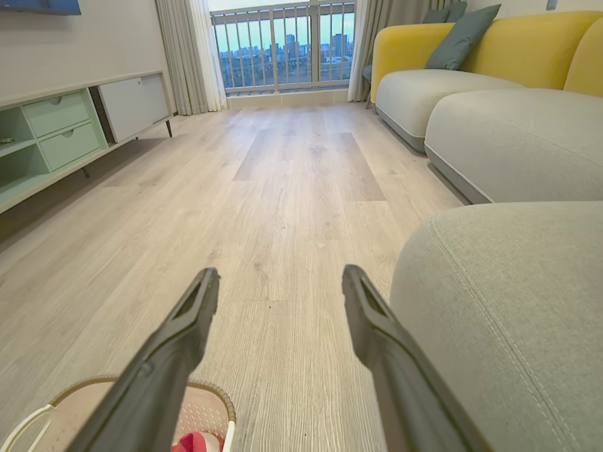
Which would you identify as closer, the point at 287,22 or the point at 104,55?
the point at 104,55

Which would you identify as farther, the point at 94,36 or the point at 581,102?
the point at 94,36

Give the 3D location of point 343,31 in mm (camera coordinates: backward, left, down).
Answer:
(-3616, -485, -2239)

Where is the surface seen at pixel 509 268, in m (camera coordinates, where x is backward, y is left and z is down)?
(-0.364, -0.230, 0.048)

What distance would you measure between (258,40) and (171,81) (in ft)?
3.667

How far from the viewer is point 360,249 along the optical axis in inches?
41.78

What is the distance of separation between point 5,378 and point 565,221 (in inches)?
43.93

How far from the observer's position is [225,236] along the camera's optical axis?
117.3 cm

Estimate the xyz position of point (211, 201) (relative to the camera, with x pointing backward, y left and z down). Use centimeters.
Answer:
(-145.2, 42.3, -11.2)

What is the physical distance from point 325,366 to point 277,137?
205.5 centimetres

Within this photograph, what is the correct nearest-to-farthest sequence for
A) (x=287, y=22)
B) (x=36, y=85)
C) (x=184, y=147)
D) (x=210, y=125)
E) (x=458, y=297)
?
(x=458, y=297) < (x=36, y=85) < (x=184, y=147) < (x=210, y=125) < (x=287, y=22)

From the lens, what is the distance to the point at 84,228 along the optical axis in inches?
50.27

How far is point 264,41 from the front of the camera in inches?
142.73

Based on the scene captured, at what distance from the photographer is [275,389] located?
25.07 inches

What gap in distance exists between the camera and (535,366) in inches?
10.47

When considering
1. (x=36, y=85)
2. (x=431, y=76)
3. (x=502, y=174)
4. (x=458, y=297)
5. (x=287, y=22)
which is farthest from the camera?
(x=287, y=22)

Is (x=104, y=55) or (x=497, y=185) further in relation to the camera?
(x=104, y=55)

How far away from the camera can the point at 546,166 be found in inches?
32.82

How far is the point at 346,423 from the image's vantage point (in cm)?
57.7

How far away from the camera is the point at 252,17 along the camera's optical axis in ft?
11.507

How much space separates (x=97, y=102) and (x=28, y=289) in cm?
119.1

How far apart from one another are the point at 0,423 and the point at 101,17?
271.0 cm

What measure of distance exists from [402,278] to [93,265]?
1021 mm
